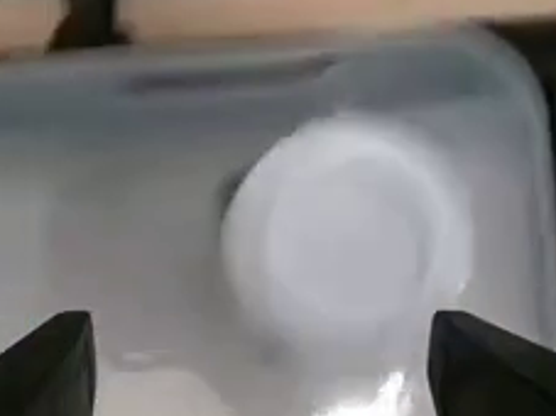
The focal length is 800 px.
the spot at (x=371, y=304) → the white-lidded jar near (x=341, y=231) length:
1 inch
the white-lidded jar near (x=341, y=231) depth (from camera):
10 inches
Distance (the spot at (x=216, y=206), the spot at (x=375, y=292)):
2 inches
depth reading for the spot at (x=15, y=365):
3 inches
depth reading for the spot at (x=375, y=397):
10 inches
the spot at (x=155, y=250) ↔ the spot at (x=493, y=329) distance:
7 inches
